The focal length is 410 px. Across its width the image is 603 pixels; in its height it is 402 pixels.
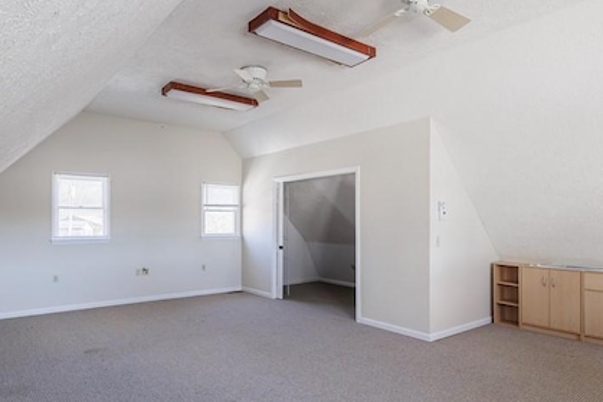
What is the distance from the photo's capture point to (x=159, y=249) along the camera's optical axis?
645cm

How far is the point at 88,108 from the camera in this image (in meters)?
5.58

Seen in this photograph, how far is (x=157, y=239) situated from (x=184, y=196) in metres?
0.86

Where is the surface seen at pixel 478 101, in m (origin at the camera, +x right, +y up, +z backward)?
(1.67, 0.94, -4.23)

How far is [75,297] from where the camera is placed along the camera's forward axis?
18.3 ft

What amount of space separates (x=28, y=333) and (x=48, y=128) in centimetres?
254

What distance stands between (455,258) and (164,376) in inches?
136

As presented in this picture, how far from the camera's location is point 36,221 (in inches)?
210

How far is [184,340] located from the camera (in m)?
4.32

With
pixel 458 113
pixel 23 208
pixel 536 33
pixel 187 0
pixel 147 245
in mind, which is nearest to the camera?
pixel 187 0

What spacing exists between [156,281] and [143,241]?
69cm

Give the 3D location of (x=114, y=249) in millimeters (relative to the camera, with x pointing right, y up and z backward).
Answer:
(-2853, -744, -5968)

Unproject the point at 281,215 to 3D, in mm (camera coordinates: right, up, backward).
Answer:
(-361, -247, -6807)

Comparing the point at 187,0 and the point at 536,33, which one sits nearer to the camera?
the point at 187,0

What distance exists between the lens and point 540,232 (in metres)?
5.11

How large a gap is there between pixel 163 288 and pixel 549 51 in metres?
5.71

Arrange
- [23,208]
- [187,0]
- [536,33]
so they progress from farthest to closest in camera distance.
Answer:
[23,208], [536,33], [187,0]

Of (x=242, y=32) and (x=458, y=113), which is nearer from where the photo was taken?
(x=242, y=32)

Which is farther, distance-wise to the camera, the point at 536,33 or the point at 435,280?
the point at 435,280

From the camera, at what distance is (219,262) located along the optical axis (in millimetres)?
7155

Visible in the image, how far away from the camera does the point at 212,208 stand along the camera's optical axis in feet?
23.5

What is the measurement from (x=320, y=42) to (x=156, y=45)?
147 cm

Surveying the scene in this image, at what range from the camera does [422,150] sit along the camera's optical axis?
4711mm
